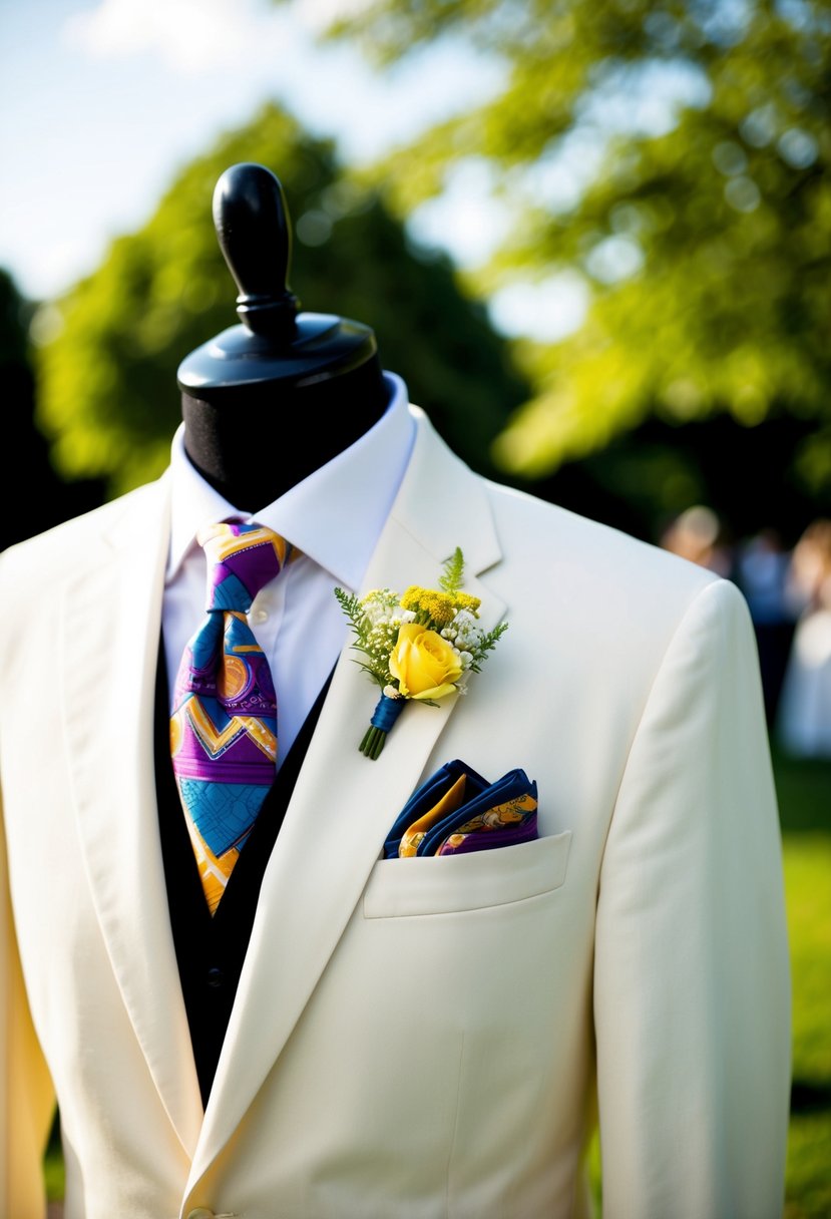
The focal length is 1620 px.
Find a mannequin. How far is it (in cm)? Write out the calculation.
Location: (273, 360)
Edges: (259, 164), (281, 494)
Size in the image = √((281 - 259)² + (494 - 164)²) = 331 px
Actual size ≈ 23.6 cm
Depth = focal length × actual size / size in the image = 1620 × 23.6 / 331 = 115.5 cm
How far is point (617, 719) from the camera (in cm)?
105.7
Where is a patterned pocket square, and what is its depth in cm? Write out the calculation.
Location: (464, 813)
Edges: (388, 834), (535, 797)
Size in the image = √((535 - 388)² + (834 - 797)²) = 152 px
Actual size ≈ 9.6 cm
Depth = focal length × actual size / size in the image = 1620 × 9.6 / 152 = 102.3 cm
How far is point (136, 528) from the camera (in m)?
1.207
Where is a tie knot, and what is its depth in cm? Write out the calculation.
Location: (241, 562)
Edges: (210, 608), (264, 526)
Size in the image = √((264 - 210)² + (608 - 526)²) = 98 px
Actual size ≈ 6.8 cm
Depth = focal length × actual size / size in the image = 1620 × 6.8 / 98 = 112.4 cm
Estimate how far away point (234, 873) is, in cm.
105.6
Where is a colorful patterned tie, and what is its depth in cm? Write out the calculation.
Location: (226, 704)
Edges: (211, 912), (241, 524)
Size in the image = √((241 - 211)² + (912 - 524)²) = 389 px
Actual size ≈ 26.0 cm
Depth = focal length × actual size / size in the image = 1620 × 26.0 / 389 = 108.3 cm
